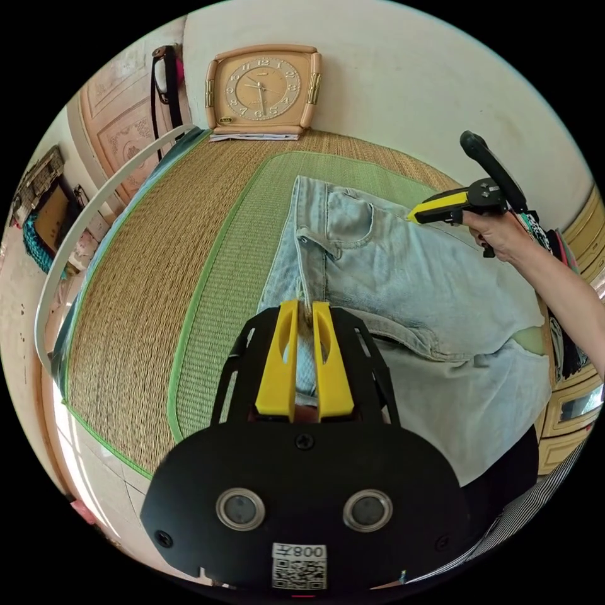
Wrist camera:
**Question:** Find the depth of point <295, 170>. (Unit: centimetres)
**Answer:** 35.6 centimetres

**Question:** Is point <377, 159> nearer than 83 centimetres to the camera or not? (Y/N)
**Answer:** Y

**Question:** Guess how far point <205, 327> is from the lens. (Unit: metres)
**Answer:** 0.209 metres

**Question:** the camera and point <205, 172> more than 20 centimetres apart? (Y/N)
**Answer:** Y

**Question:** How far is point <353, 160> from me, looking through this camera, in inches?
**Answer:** 16.1 inches

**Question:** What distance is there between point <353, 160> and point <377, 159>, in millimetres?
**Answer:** 117 millimetres

